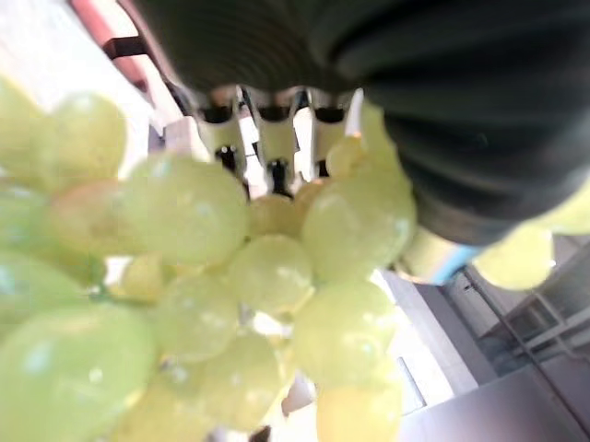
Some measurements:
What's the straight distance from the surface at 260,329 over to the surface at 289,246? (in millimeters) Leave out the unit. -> 27
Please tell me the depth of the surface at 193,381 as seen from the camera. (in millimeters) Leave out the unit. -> 81
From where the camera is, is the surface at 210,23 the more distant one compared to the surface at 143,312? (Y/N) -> N
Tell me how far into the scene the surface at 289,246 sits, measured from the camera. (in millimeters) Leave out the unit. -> 79
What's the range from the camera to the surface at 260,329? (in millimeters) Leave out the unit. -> 86
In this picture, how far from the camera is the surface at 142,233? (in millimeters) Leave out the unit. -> 76
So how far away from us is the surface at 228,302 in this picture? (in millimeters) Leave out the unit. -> 78
